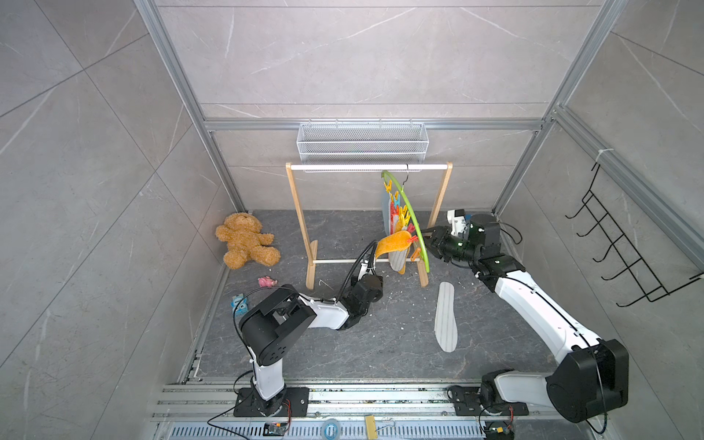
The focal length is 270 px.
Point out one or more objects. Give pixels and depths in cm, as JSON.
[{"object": "white wire mesh basket", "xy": [320, 140], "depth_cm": 93.8}, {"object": "brown teddy bear", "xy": [243, 235], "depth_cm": 103.5}, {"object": "small pink toy", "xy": [266, 281], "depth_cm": 96.5}]
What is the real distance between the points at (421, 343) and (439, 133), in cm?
74.0
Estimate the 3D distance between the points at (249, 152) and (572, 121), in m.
1.102
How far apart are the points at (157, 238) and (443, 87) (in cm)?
96.9
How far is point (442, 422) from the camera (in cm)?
72.5
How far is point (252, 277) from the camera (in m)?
1.011
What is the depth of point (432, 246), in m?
0.711
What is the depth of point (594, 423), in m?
0.725
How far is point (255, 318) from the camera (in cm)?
50.0
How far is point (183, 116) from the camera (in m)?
0.860
